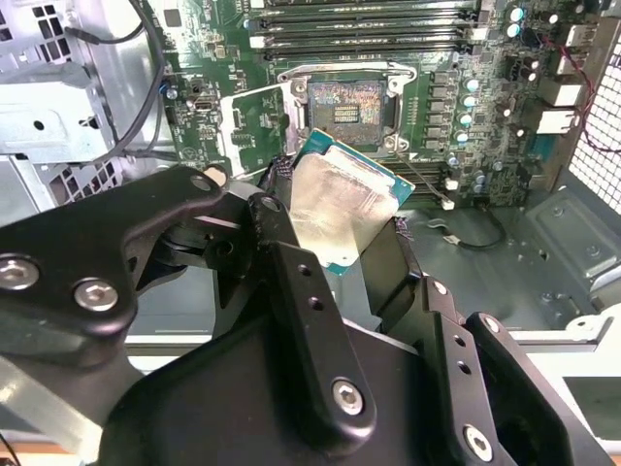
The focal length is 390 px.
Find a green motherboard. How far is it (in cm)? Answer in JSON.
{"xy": [421, 83], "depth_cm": 28.6}
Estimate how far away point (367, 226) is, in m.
0.146
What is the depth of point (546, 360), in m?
0.238
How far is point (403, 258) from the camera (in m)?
0.128
